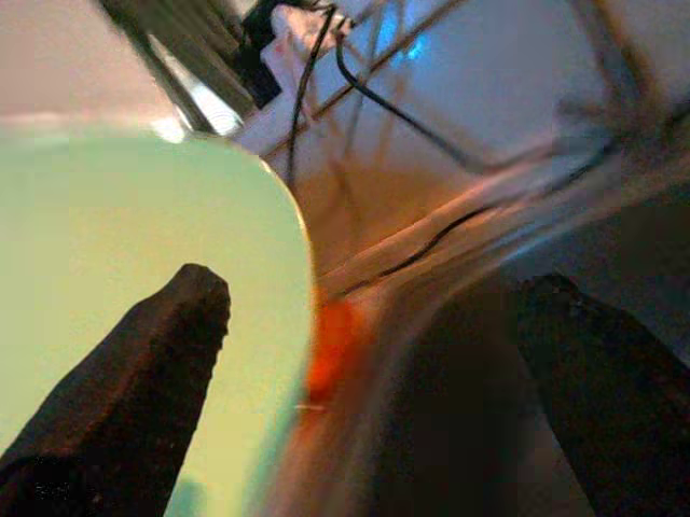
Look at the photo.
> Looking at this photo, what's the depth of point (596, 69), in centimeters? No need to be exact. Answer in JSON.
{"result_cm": 38}
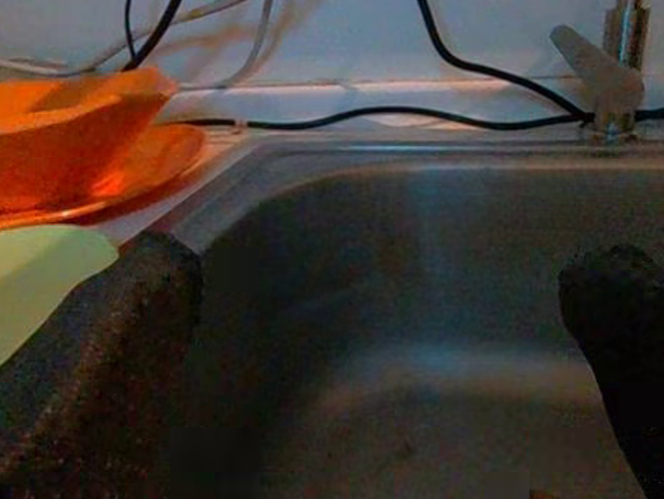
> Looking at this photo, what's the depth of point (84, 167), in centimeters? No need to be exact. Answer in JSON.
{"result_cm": 33}
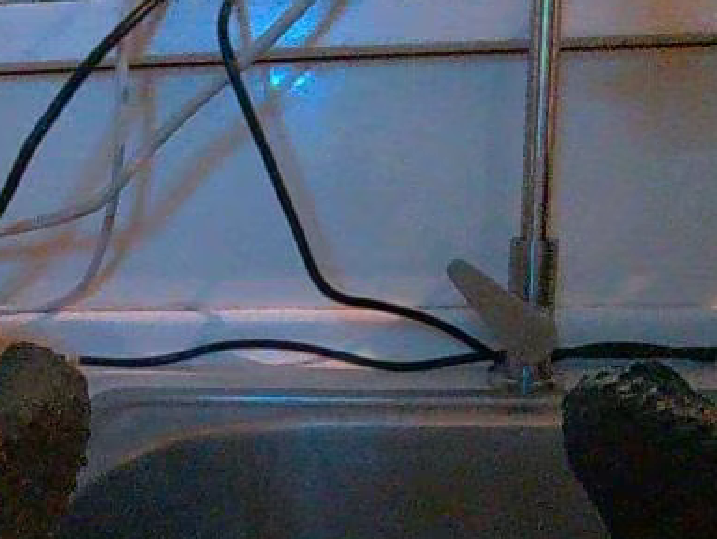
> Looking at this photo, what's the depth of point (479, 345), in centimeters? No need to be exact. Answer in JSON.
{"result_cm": 50}
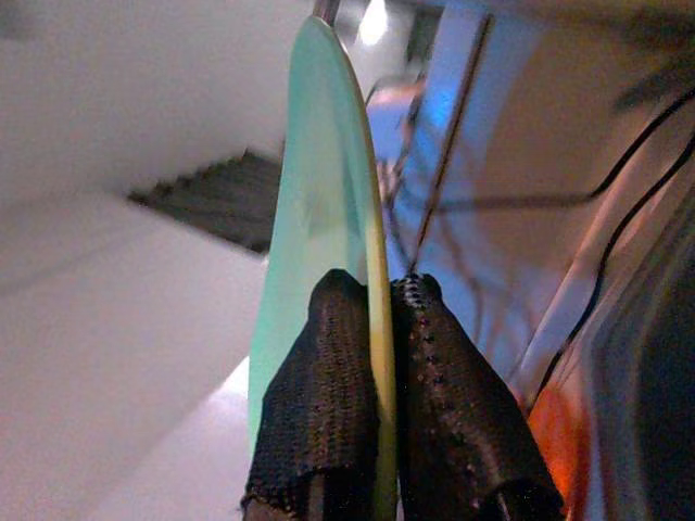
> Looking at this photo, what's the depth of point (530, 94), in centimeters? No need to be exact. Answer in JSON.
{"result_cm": 41}
